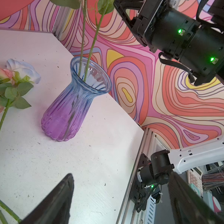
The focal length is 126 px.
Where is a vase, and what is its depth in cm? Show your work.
Position in the image: (73, 107)
Opposite edges: (57, 141), (97, 63)
Apparent span = √((97 − 57)² + (141 − 63)²) = 88 px
True span ≈ 22.7 cm
Distance from the camera = focal length × true span ÷ apparent span = 126 × 22.7 ÷ 88 = 32.5 cm
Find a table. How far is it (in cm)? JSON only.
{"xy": [37, 164], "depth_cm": 30.9}
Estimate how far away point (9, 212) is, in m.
0.225
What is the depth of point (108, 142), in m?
0.495
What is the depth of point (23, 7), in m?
0.515
